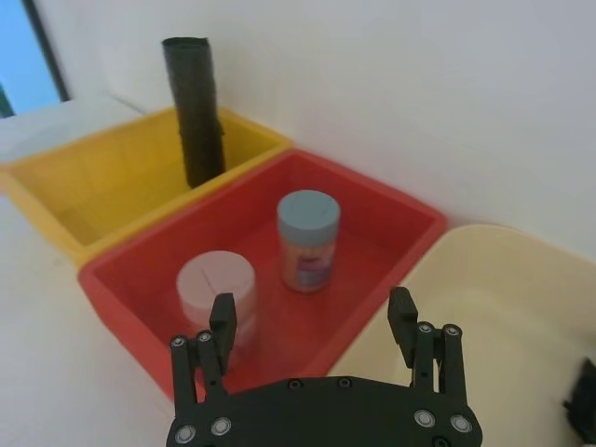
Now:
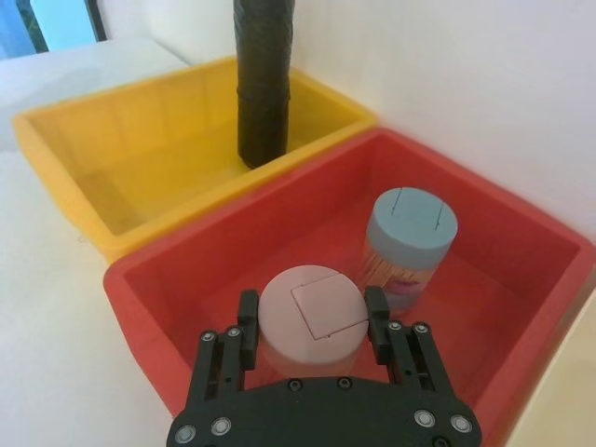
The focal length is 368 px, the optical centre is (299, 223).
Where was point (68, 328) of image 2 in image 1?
[53, 328]
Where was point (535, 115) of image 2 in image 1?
[393, 127]
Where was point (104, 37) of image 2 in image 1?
[67, 97]
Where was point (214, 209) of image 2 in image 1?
[161, 221]
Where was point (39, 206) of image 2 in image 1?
[21, 240]
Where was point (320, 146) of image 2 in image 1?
[245, 168]
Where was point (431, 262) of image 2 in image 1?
[323, 239]
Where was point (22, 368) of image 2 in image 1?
[17, 361]
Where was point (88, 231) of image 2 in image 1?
[64, 245]
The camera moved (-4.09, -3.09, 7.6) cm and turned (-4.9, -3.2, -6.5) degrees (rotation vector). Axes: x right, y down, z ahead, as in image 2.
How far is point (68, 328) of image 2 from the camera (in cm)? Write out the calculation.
Match in image 1: (53, 328)
Lens distortion: small
Without the rotation = (53, 328) rotated by (4.9, 3.2, 6.5) degrees = (78, 266)
Parallax in y = 266 − 328 = -62 px
Pixels from centre = 266 − 223 = 43 px
Depth = (focal length × move down − pixels from centre × move ahead) / parallax = (368 × (-3.09) − 43 × 7.6) / (-62) = (-1137.12 − 326.8) / (-62) = -1463.92 / (-62) = 23.6 cm
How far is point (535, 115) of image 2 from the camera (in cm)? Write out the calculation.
Match in image 1: (393, 127)
Lens distortion: small
Without the rotation = (393, 127) rotated by (4.9, 3.2, 6.5) degrees = (431, 104)
Parallax in x = 431 − 535 = -104 px
Pixels from centre = 431 − 299 = 132 px
Depth = (focal length × move right − pixels from centre × move ahead) / parallax = (368 × (-4.09) − 132 × 7.6) / (-104) = (-1505.12 − 1003.2) / (-104) = -2508.32 / (-104) = 24.1 cm
